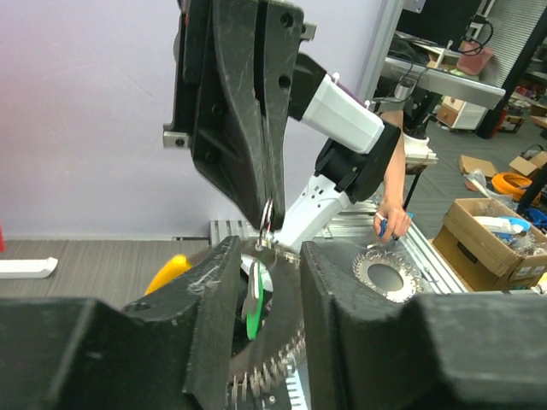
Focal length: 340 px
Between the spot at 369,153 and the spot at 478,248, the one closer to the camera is the spot at 369,153.
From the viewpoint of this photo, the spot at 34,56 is 21.9 inches away.
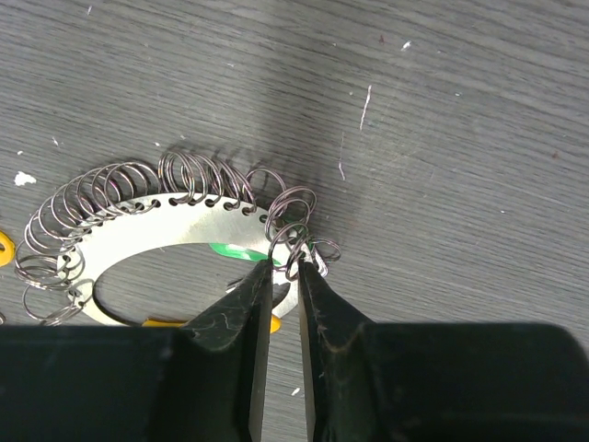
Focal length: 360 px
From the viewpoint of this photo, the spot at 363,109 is 5.4 inches away.
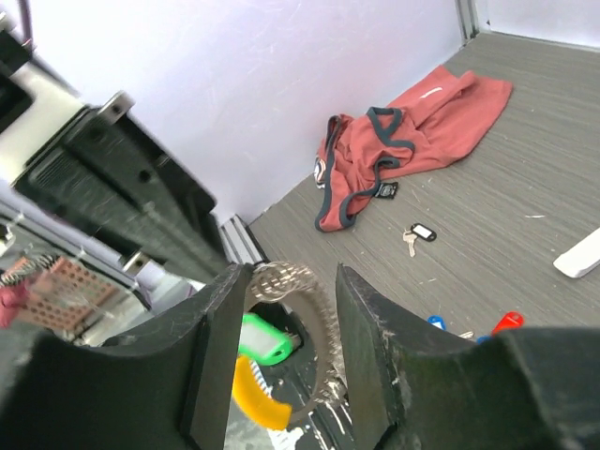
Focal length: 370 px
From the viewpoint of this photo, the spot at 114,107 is 8.3 inches away.
